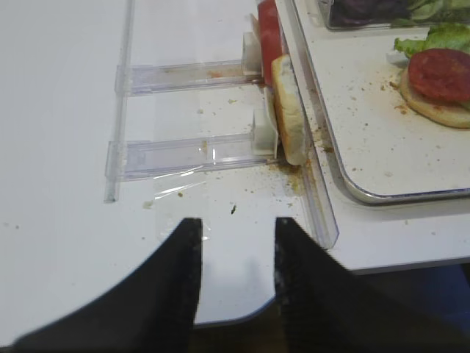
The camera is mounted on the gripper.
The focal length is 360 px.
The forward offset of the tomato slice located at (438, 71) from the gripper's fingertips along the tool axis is 24cm.
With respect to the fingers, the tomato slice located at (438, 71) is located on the right.
